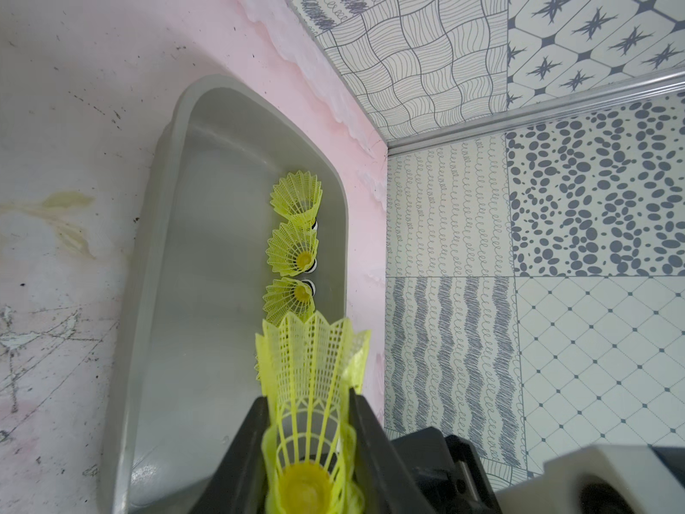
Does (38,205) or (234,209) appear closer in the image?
(38,205)

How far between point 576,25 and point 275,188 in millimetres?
539

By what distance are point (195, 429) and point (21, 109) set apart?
0.826 ft

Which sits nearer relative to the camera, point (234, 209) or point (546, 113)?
point (234, 209)

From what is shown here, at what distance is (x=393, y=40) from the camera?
501 millimetres

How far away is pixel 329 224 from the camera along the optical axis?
1.311 feet

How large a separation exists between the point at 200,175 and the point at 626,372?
74.6cm

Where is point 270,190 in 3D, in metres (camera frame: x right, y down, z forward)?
(-0.089, -0.076, 0.341)

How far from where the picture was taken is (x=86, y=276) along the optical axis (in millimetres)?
176

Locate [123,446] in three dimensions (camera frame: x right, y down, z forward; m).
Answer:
(-0.116, 0.094, 0.142)

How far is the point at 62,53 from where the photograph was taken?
165 millimetres

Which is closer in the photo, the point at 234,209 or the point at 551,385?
the point at 234,209

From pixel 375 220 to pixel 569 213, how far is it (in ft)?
1.267

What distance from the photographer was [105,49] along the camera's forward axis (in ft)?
0.615

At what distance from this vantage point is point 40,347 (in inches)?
6.08

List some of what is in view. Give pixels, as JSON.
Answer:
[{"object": "held shuttlecock", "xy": [311, 355]}]

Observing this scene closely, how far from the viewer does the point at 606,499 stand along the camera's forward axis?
0.106 metres

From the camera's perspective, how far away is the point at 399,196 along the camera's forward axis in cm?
81.5
